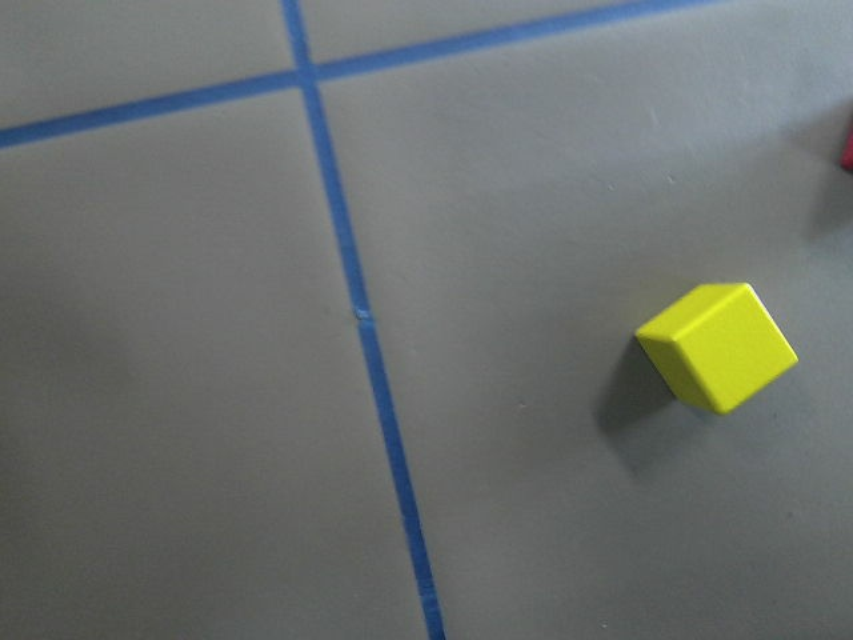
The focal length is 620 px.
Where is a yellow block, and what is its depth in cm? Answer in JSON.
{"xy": [715, 346], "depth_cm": 31.1}
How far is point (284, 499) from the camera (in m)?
0.345
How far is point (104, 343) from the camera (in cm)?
33.9
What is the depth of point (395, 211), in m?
0.348
